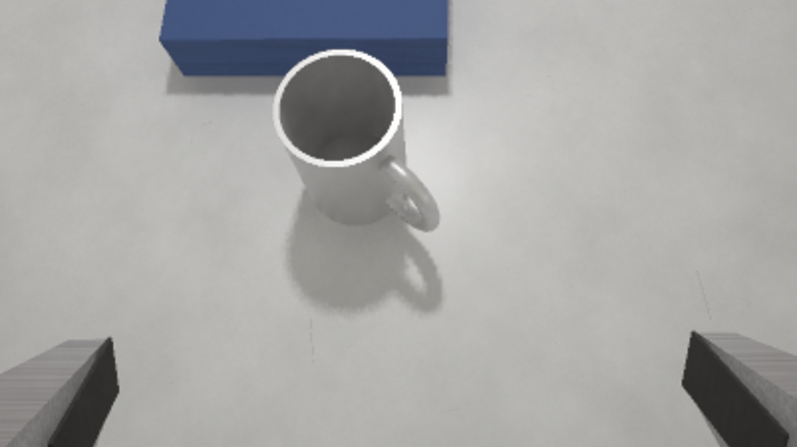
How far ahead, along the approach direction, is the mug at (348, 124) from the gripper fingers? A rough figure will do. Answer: 32 cm
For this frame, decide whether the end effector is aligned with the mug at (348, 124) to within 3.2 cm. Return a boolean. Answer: false
